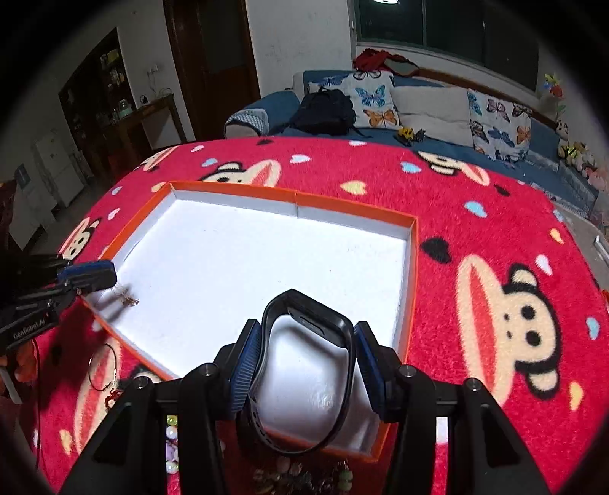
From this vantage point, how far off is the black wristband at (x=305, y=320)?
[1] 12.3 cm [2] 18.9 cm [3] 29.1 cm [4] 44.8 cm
[1]
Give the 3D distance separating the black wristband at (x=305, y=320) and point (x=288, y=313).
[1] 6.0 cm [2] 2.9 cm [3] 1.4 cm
[3]
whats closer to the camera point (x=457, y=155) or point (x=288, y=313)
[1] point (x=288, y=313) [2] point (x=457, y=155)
[1]
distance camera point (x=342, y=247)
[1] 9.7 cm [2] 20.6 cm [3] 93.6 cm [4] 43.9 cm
[2]
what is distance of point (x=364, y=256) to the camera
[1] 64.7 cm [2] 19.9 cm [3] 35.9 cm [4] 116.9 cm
[2]
